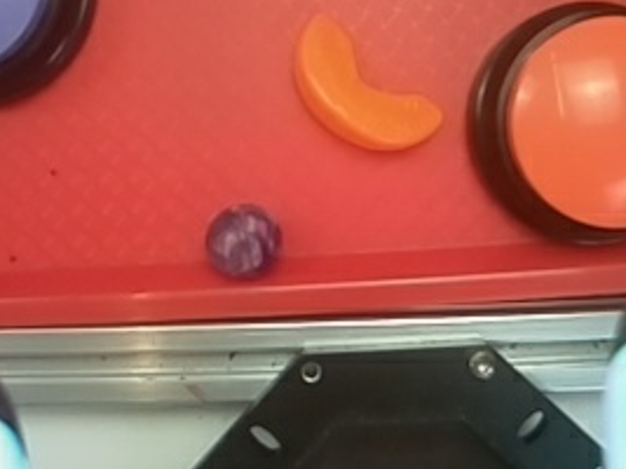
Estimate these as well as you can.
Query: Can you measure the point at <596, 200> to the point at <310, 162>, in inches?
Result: 4.0 inches
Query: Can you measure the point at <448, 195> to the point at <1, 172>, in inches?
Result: 6.6 inches
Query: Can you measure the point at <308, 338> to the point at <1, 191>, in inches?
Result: 5.0 inches
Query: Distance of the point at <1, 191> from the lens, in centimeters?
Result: 28.9 centimeters
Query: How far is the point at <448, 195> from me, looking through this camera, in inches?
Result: 11.4 inches
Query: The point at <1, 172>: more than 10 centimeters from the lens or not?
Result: yep
